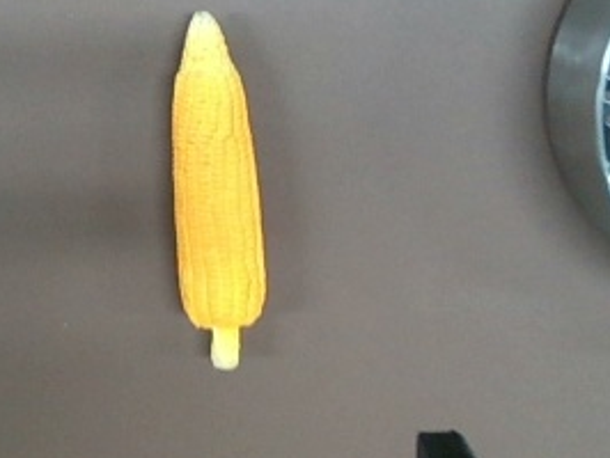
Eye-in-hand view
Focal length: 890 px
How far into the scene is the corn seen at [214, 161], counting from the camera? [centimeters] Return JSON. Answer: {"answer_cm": 48.9}
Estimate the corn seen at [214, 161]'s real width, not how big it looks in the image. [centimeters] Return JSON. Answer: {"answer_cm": 4.6}
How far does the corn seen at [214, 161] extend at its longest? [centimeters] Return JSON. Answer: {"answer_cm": 21.1}
